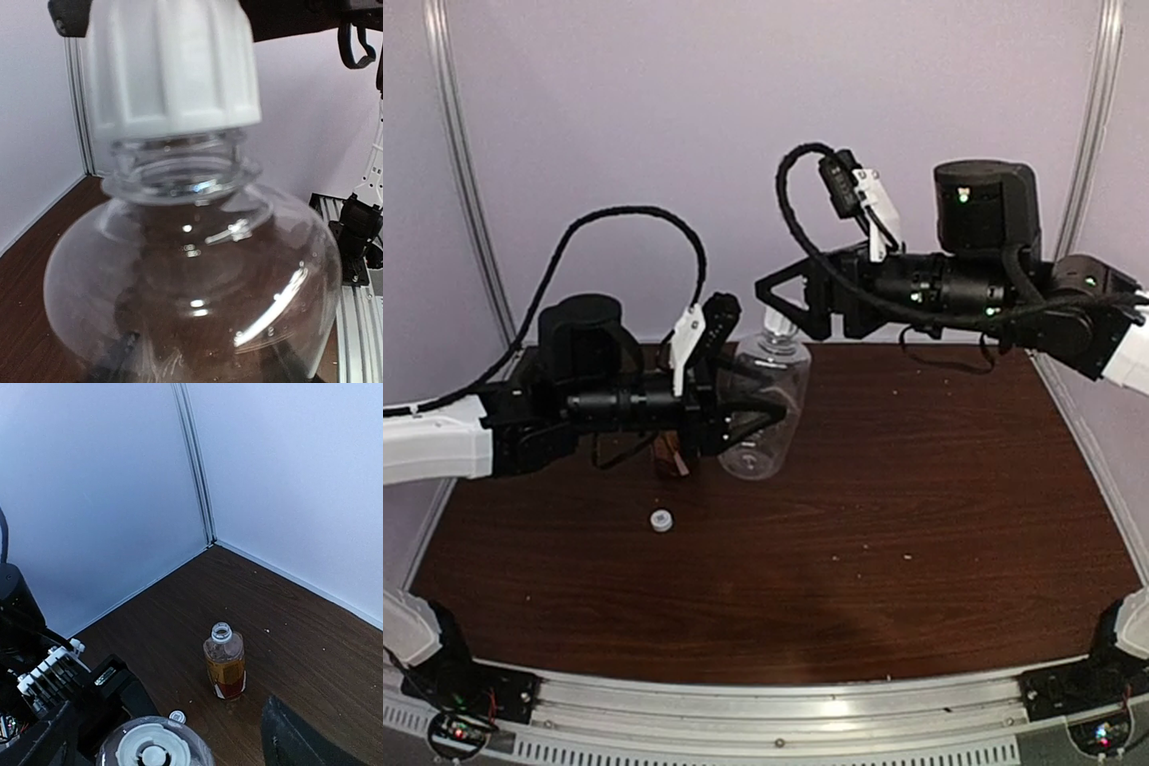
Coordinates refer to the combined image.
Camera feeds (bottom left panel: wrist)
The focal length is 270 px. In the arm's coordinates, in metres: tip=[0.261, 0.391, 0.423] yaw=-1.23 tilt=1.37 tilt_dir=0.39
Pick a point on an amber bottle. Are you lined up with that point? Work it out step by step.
Amber bottle: pixel (226, 664)
Going straight down, the gripper lands at: (177, 730)
Error right in the picture: about 0.028 m
Error up in the picture: about 0.201 m
Picture right, in the arm's axes = (cos(yaw), sin(yaw)) = (cos(-1.23), sin(-1.23)) = (0.334, -0.942)
Picture up, in the arm's axes = (-sin(yaw), cos(yaw)) = (0.942, 0.334)
Move = error right * picture right + error up * picture up = 0.028 * (0.334, -0.942) + 0.201 * (0.942, 0.334) = (0.199, 0.041) m
Target = tip + move = (0.261, 0.391) + (0.199, 0.041) = (0.460, 0.432) m
Length of the move = sqrt(0.199^2 + 0.041^2) = 0.203 m
Lined up (within 0.02 m)? 0.203 >= 0.02, so no
